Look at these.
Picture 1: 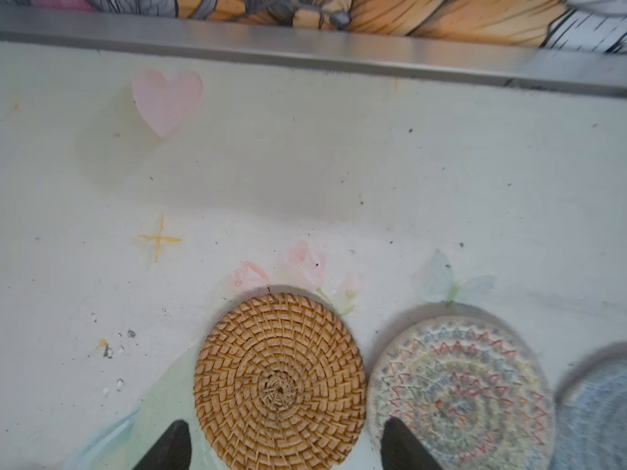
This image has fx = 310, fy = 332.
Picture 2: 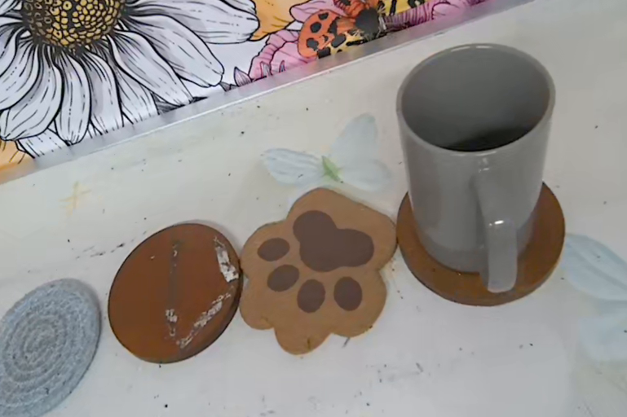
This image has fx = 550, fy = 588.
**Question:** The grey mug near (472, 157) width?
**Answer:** 74 millimeters

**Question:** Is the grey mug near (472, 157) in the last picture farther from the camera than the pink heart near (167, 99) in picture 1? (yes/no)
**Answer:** yes

